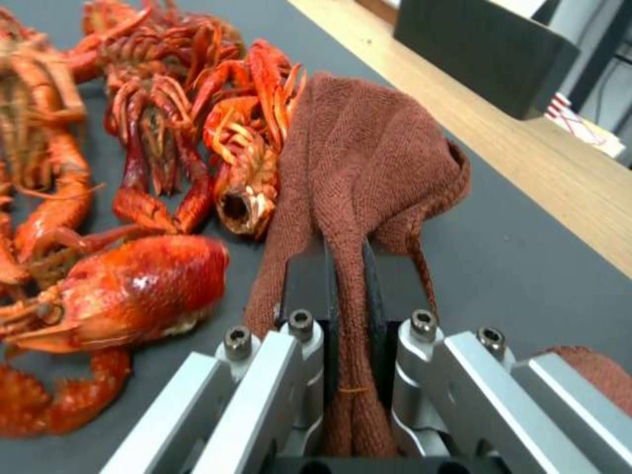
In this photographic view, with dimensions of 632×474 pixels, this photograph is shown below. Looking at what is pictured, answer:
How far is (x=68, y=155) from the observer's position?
16.5 centimetres

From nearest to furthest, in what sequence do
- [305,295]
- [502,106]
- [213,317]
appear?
[305,295]
[213,317]
[502,106]

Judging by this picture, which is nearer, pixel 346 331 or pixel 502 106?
pixel 346 331

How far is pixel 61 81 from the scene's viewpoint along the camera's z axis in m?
0.18

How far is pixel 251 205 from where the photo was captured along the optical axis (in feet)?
0.54

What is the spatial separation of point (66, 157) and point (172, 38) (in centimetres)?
9.3

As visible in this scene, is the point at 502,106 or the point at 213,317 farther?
the point at 502,106

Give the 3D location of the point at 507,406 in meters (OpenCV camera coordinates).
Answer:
(0.037, 0.025, 0.062)

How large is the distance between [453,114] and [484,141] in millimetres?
45

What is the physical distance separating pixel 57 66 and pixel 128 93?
0.145 ft

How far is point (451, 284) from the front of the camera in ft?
0.57

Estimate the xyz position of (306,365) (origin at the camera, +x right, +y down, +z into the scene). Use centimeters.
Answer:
(-0.3, 2.5, 8.4)

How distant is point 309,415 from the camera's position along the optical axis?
90 mm

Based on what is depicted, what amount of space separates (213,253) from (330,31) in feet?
1.18

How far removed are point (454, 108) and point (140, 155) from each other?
12.56 inches

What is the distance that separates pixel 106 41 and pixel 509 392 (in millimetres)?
259

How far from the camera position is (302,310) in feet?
0.30

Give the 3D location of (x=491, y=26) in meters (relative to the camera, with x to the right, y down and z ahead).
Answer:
(0.209, -0.191, 0.380)

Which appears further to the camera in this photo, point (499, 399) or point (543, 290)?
point (543, 290)

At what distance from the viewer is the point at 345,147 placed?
0.463 feet

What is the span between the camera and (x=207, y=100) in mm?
199

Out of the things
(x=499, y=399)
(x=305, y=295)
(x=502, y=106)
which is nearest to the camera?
(x=499, y=399)

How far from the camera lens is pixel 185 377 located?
0.242ft
